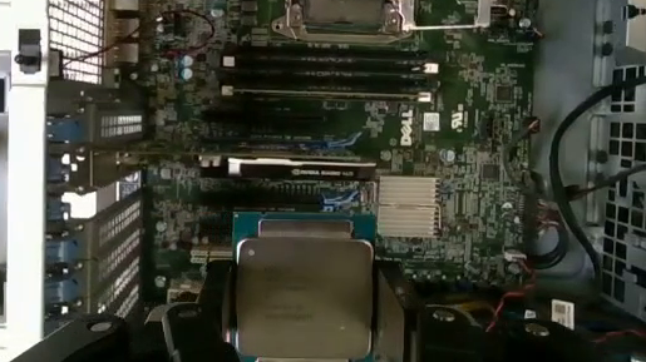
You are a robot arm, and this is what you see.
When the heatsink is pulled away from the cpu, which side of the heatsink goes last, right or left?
left
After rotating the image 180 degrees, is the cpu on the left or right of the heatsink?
right
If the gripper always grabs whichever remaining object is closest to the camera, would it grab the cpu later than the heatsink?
no
